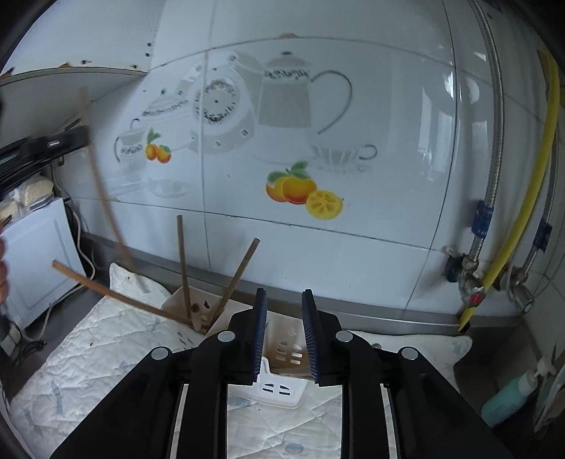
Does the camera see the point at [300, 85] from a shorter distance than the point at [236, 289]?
yes
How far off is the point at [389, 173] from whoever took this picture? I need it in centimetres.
23.0 centimetres
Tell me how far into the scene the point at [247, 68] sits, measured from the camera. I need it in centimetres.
22.3 centimetres
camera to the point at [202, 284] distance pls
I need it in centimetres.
35.1 centimetres
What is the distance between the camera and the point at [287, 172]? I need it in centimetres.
26.5 centimetres
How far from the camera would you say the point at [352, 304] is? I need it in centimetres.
30.8 centimetres
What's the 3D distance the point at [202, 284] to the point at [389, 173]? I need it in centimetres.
33.1 centimetres
